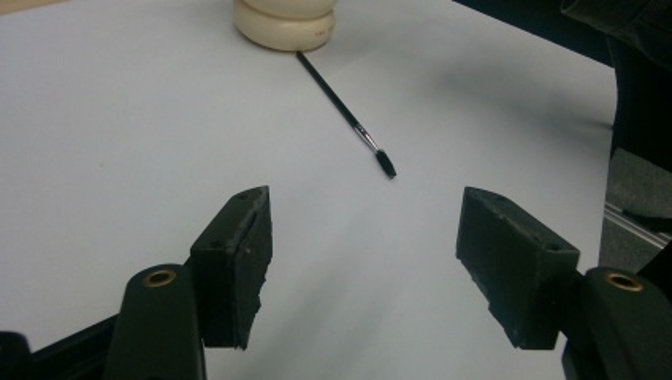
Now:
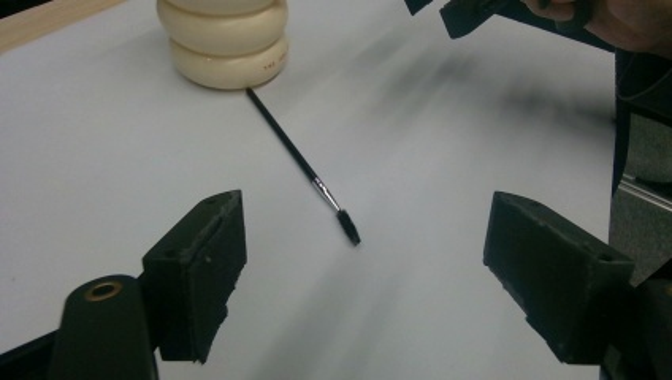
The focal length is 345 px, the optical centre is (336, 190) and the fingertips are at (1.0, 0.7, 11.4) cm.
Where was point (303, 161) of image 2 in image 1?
[346, 111]
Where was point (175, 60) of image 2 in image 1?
[235, 17]
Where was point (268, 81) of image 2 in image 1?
[317, 48]
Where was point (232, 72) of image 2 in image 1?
[287, 33]
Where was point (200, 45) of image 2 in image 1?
[261, 4]
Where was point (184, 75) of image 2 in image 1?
[241, 34]
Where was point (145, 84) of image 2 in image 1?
[206, 36]
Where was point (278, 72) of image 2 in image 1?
[326, 41]
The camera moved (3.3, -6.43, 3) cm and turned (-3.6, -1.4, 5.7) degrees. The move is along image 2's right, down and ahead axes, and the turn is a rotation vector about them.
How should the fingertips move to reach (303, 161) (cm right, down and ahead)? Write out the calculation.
In image 1: (346, 111)
Lens distortion: small
Without the rotation = (346, 111) rotated by (3.6, 1.4, -5.7) degrees = (346, 87)
Parallax in y = 87 - 161 = -74 px
Pixels from centre = 87 - 190 = -103 px
Depth = (focal length * move down - pixels from centre * move ahead) / parallax = (345 * (-6.43) - (-103) * 3) / (-74) = (-2218.35 - (-309)) / (-74) = -1909.35 / (-74) = 25.8 cm
Right of the camera = (x - centre x) * depth / focal length = (303 - 336) * 25.8 / 345 = -2.5 cm
Down from the camera = (y - centre y) * depth / focal length = (161 - 190) * 25.8 / 345 = -2.2 cm
From the fingertips = (right, down, depth) - fingertips = (-2.5, -2.2, 25.8) - (1.0, 0.7, 11.4) = (-3.5, -2.9, 14.4) cm
Between the fingers? no
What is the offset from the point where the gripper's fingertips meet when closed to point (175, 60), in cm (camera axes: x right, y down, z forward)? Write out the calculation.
In image 1: (235, 17)
Lens distortion: small
Without the rotation = (235, 17) rotated by (3.6, 1.4, -5.7) degrees = (223, 1)
Parallax in y = 1 - 60 = -59 px
Pixels from centre = 1 - 190 = -189 px
Depth = (focal length * move down - pixels from centre * move ahead) / parallax = (345 * (-6.43) - (-189) * 3) / (-59) = (-2218.35 - (-567)) / (-59) = -1651.35 / (-59) = 28.0 cm
Right of the camera = (x - centre x) * depth / focal length = (175 - 336) * 28.0 / 345 = -13.1 cm
Down from the camera = (y - centre y) * depth / focal length = (60 - 190) * 28.0 / 345 = -10.6 cm
From the fingertips = (right, down, depth) - fingertips = (-13.1, -10.6, 28.0) - (1.0, 0.7, 11.4) = (-14.1, -11.3, 16.6) cm
Between the fingers? no
